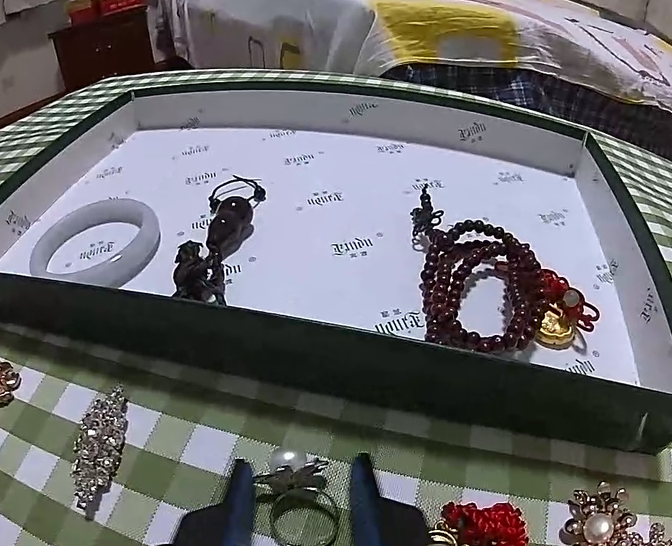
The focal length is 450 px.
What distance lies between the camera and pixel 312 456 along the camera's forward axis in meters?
0.12

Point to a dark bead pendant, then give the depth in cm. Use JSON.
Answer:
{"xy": [217, 245], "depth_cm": 18.7}

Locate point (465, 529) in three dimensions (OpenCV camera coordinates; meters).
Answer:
(0.036, 0.067, 0.101)

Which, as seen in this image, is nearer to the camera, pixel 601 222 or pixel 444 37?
pixel 601 222

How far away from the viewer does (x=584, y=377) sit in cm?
10.5

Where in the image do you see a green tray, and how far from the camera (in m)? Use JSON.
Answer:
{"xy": [297, 328], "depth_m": 0.118}

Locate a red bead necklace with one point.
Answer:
(486, 292)

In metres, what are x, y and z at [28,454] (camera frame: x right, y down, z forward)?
(-0.107, 0.058, 0.118)

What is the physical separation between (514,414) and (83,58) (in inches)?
87.71

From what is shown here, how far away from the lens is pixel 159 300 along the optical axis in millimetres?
124

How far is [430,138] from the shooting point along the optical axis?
0.927 feet

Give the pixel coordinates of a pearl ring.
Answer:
(301, 497)

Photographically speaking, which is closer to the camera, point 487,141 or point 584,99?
point 487,141

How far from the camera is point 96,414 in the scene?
12.2 cm

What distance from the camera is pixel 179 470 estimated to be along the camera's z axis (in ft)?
0.39

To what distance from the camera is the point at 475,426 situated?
0.438 ft

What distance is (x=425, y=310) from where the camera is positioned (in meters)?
0.17

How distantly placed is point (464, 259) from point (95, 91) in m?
0.54

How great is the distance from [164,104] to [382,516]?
1.037 feet

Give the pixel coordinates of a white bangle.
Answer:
(95, 243)

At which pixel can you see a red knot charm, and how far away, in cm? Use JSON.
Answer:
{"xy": [486, 530], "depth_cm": 9.9}

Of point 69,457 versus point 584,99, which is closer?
point 69,457
